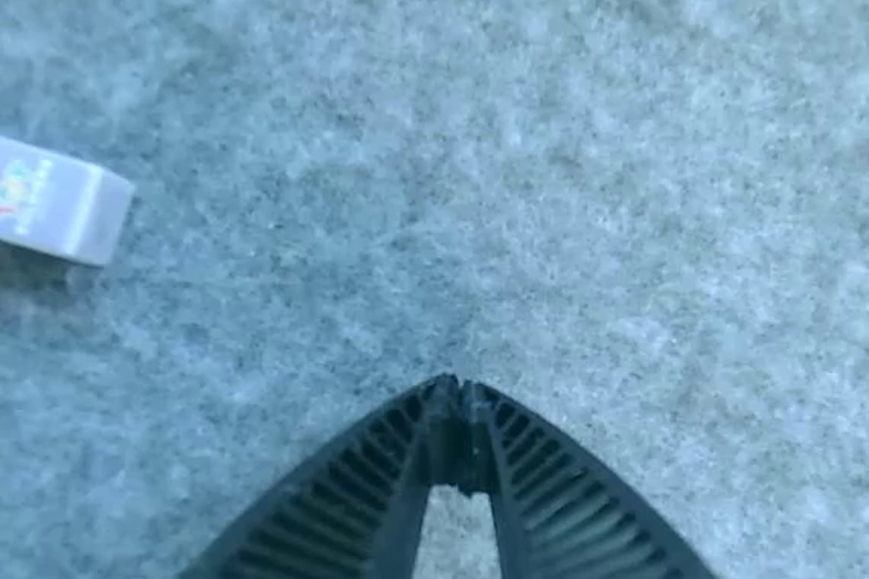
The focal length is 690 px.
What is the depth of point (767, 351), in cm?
14.6
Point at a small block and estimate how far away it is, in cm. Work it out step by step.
Location: (60, 200)
Opposite edges: (41, 251), (69, 158)
Size in pixels = sqrt((69 - 41)^2 + (251 - 158)^2) = 97 px
Real size: about 1.6 cm
Depth = focal length * real size / size in pixels = 690 * 1.6 / 97 = 11.4 cm
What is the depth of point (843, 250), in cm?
15.2
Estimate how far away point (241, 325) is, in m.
0.13
